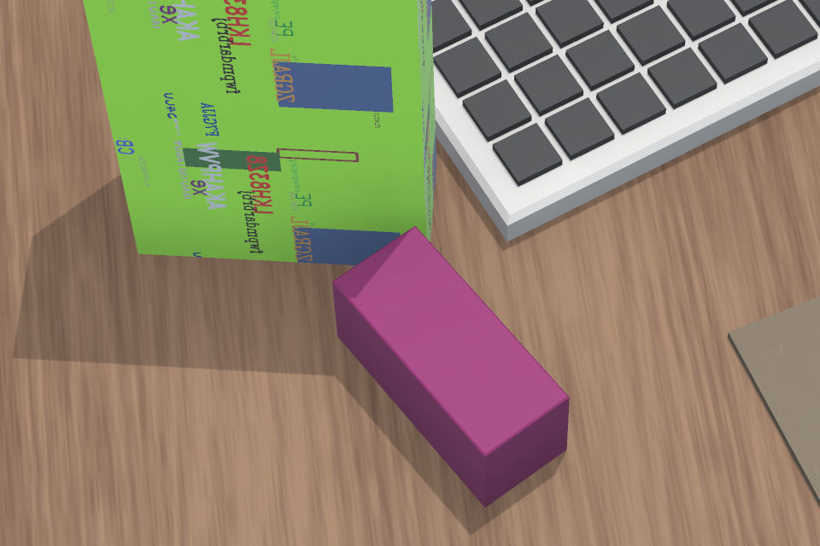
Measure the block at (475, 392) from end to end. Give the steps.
True span ≈ 8.2 cm
Edge pixels: (362, 261), (540, 468)
Apparent span = √((540 − 362)² + (468 − 261)²) = 273 px
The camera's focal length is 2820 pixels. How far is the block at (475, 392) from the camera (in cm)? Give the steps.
Distance from the camera = focal length × true span / apparent span = 2820 × 8.2 / 273 = 84.7 cm
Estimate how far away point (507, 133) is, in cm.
88.9
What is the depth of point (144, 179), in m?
0.846
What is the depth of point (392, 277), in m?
0.839
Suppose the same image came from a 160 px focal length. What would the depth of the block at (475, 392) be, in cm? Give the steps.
Distance from the camera = focal length × true span / apparent span = 160 × 8.2 / 273 = 4.8 cm
